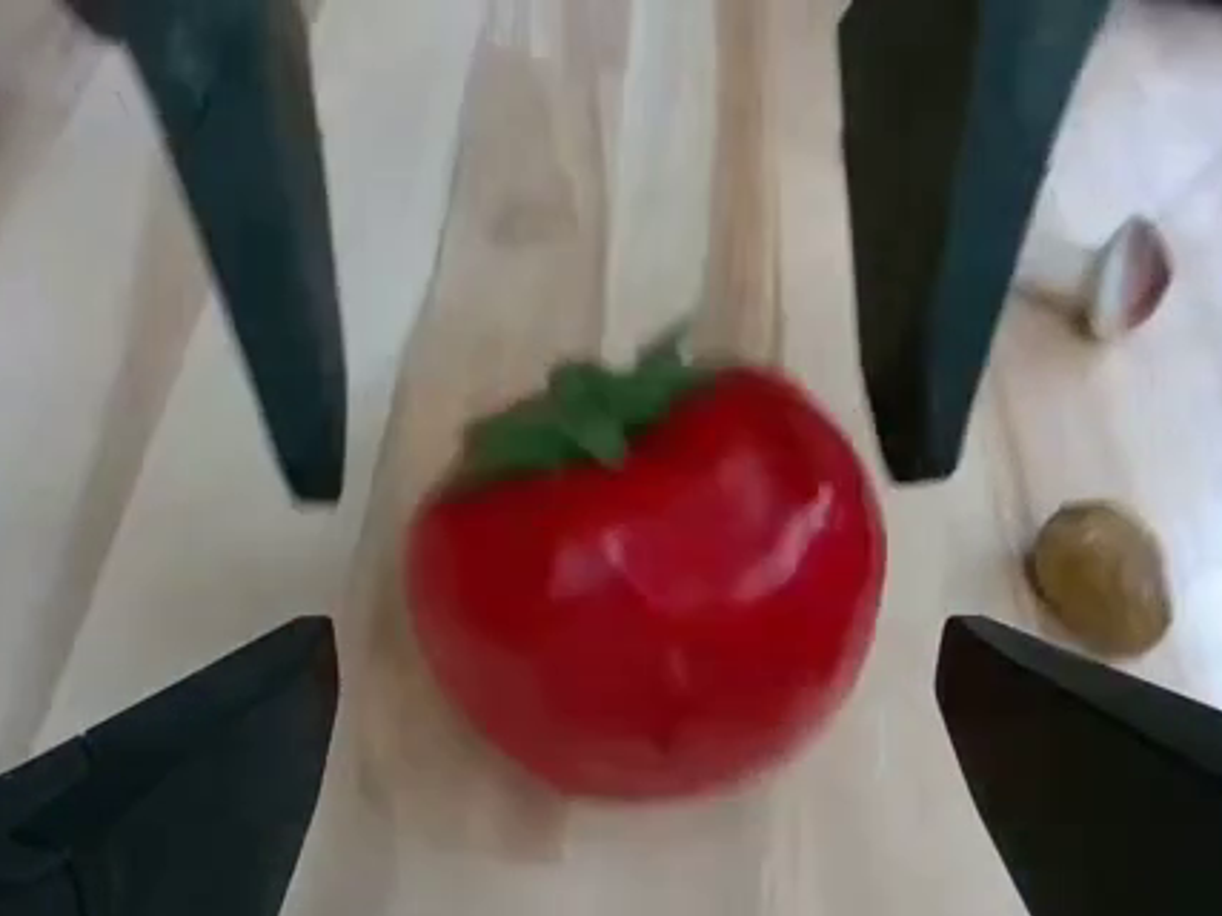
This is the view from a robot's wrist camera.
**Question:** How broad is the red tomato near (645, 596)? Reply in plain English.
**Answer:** The real width of the red tomato near (645, 596) is roughly 6.2 cm.

